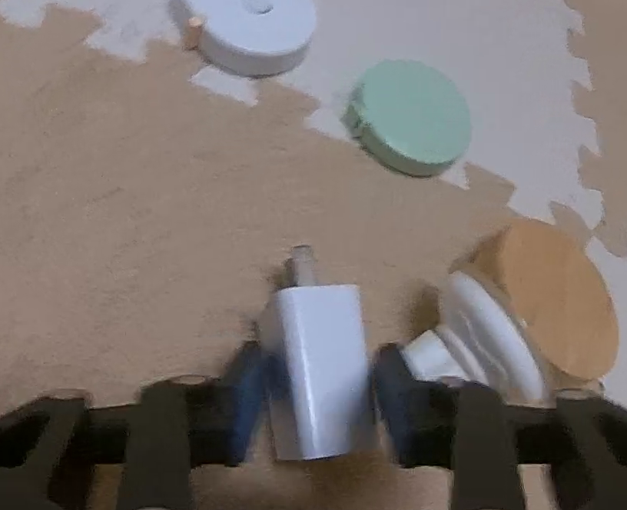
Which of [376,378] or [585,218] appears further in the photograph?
[585,218]

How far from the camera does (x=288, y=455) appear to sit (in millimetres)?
148

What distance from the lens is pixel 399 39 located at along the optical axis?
253mm

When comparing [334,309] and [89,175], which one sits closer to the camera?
[334,309]

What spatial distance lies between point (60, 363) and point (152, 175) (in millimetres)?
71

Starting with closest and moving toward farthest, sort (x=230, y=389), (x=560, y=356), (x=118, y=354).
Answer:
(x=230, y=389), (x=118, y=354), (x=560, y=356)

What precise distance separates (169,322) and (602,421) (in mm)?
130

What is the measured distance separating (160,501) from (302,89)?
0.184 meters

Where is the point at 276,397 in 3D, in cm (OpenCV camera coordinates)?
(-1.0, 3.9, 15.3)

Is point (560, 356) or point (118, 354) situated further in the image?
point (560, 356)

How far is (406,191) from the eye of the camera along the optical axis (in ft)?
0.729

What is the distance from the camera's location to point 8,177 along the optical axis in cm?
17.3

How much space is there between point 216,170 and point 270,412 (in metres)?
0.085

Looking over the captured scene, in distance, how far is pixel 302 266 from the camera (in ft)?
0.531

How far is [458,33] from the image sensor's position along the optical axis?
269mm

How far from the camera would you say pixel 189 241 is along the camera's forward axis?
0.187 meters

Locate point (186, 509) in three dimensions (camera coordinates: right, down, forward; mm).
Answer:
(-16, 32, 67)

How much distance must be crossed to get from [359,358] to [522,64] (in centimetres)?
20.6

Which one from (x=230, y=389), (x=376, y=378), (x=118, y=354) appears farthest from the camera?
(x=118, y=354)

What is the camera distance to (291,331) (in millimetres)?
146

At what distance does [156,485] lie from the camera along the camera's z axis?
0.071 meters

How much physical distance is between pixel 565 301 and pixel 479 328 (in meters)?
0.056

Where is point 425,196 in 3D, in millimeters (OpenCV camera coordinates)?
(44, -23, 224)
